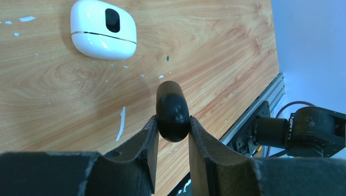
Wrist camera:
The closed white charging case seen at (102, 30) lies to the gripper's left.
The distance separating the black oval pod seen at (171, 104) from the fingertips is 2.9 cm.
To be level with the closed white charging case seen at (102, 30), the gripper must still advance 4.6 cm.
